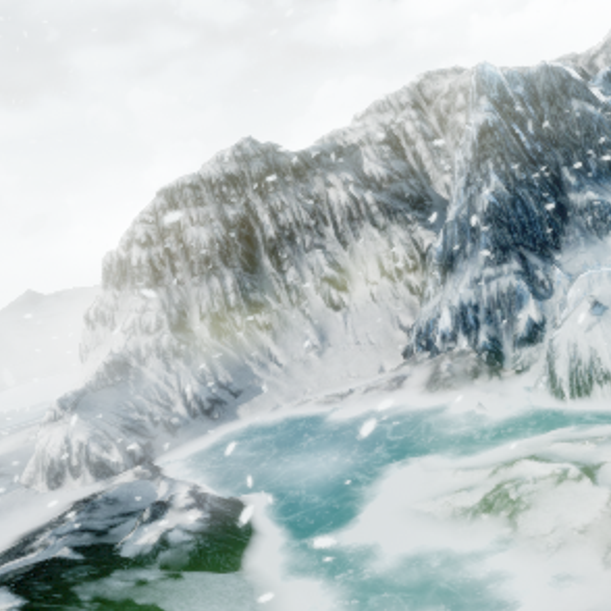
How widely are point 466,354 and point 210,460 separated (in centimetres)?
434

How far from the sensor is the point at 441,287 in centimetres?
1276

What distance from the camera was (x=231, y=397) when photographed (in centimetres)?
1213

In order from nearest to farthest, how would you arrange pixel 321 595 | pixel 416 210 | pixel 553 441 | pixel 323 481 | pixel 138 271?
pixel 321 595
pixel 553 441
pixel 323 481
pixel 138 271
pixel 416 210

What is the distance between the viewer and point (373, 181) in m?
16.4

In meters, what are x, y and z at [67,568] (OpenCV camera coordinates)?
(-2.14, 2.38, 5.83)

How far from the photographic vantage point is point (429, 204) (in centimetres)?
1609

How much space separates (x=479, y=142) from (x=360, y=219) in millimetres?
3012

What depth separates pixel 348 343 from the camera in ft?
43.1

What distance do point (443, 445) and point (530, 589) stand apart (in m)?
3.46

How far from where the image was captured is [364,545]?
631 centimetres

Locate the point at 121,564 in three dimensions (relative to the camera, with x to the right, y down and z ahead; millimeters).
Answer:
(-1739, 2460, 6124)

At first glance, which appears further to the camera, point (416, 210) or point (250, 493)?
point (416, 210)

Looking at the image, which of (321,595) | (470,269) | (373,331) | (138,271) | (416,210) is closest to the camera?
(321,595)

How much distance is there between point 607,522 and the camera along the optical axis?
5130 millimetres

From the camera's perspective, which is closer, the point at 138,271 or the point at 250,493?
the point at 250,493

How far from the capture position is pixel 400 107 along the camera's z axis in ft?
60.8

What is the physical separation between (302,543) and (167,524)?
144 cm

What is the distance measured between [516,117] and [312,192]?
15.5ft

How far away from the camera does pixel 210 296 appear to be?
14.0 meters

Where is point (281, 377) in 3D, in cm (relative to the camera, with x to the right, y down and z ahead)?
(-45, 140, 1264)

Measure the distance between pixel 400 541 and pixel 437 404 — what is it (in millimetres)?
3818

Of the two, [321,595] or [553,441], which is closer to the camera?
[321,595]
